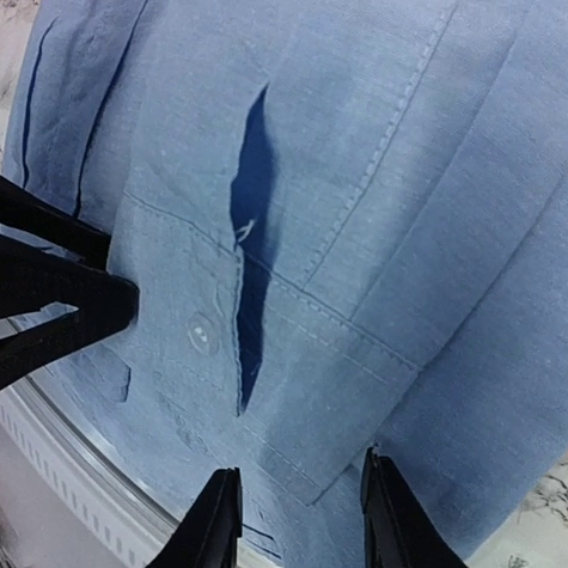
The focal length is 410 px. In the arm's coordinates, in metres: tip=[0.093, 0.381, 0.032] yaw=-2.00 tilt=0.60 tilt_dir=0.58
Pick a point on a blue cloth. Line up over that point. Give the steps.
Blue cloth: pixel (390, 212)
Where the gripper would land: (320, 455)
Error right in the picture ≈ 0.017 m
Error up in the picture ≈ 0.066 m
Picture right, in the arm's axes = (cos(yaw), sin(yaw)) = (cos(-2.00), sin(-2.00)) = (-0.416, -0.909)
Picture up, in the arm's axes = (-sin(yaw), cos(yaw)) = (0.909, -0.416)
Move = error right · picture right + error up · picture up = 0.017 · (-0.416, -0.909) + 0.066 · (0.909, -0.416) = (0.053, -0.043) m
Target = tip + move = (0.093, 0.381) + (0.053, -0.043) = (0.146, 0.338) m
Length of the move = √(0.053² + (-0.043)²) = 0.068 m
Lined up before moving (within 0.02 m)? 0.068 ≥ 0.02, so no
